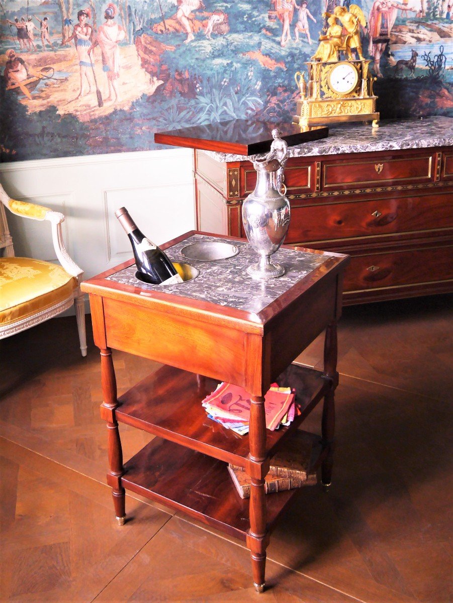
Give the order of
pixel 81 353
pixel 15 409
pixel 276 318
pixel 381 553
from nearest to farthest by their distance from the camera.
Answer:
pixel 276 318, pixel 381 553, pixel 15 409, pixel 81 353

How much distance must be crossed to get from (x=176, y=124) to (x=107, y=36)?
2.29 feet

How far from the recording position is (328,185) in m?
3.67

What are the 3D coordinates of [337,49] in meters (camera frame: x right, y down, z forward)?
(0.71, -1.62, 3.88)

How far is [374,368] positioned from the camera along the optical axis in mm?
3590

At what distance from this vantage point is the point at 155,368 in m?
3.67

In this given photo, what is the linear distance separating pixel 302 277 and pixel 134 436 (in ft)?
4.60

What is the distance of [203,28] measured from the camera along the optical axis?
399cm

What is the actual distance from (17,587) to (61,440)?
89 cm

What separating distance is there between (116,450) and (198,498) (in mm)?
366

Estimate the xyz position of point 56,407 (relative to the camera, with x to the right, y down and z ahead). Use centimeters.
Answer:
(-93, 58, 329)

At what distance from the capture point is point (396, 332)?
4.04m

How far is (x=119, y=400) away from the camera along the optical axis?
2.34m

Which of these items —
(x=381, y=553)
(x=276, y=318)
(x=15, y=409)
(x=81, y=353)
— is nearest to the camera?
(x=276, y=318)

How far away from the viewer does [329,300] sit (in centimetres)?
229

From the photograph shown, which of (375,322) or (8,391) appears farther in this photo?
(375,322)

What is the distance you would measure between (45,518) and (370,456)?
148 cm

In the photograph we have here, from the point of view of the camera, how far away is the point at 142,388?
2438mm

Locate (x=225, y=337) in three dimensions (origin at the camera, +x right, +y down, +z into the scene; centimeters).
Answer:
(0, 11, 188)

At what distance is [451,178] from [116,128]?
7.30 ft

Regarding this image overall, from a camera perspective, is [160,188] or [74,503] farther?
[160,188]

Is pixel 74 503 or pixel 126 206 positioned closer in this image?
pixel 74 503

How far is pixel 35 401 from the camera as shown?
336 centimetres
